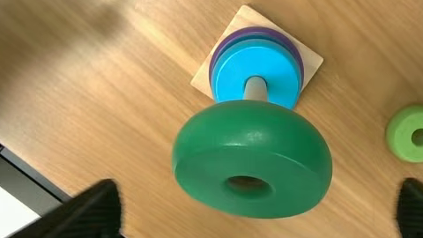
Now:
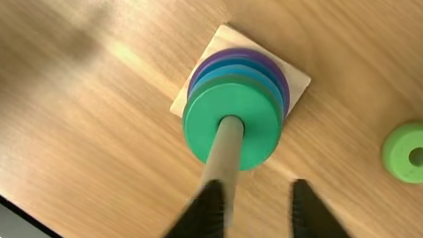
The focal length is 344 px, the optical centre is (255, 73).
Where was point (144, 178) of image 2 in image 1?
[161, 149]
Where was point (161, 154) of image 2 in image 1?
[179, 127]
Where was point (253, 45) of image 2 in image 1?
[271, 25]
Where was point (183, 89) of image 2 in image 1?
[204, 64]
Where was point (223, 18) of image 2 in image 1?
[244, 0]
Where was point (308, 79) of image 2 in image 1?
[321, 60]
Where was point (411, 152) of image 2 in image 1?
[414, 132]
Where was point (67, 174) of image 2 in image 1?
[88, 143]
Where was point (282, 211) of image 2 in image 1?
hidden
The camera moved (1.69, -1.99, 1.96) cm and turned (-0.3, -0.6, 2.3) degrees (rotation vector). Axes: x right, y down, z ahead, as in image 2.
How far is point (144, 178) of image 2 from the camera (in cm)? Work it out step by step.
In image 1: (161, 149)
Lens distortion: small
With the camera's turn undone = (161, 149) rotated by (0.3, 0.6, -2.3) degrees = (168, 151)
Disparity in y = 151 − 178 = -27 px
Pixels from centre = 151 − 73 = 78 px
Depth = (focal length × move down − pixels from centre × move ahead) ÷ disparity = (344 × (-1.99) − 78 × 1.96) ÷ (-27) = (-684.56 − 152.88) ÷ (-27) = -837.44 ÷ (-27) = 31.0 cm
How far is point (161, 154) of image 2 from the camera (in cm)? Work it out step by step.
In image 1: (179, 127)
Lens distortion: small
With the camera's turn undone = (179, 127) rotated by (0.3, 0.6, -2.3) degrees = (185, 128)
Disparity in y = 128 − 154 = -26 px
Pixels from centre = 128 − 73 = 55 px
Depth = (focal length × move down − pixels from centre × move ahead) ÷ disparity = (344 × (-1.99) − 55 × 1.96) ÷ (-26) = (-684.56 − 107.8) ÷ (-26) = -792.36 ÷ (-26) = 30.5 cm
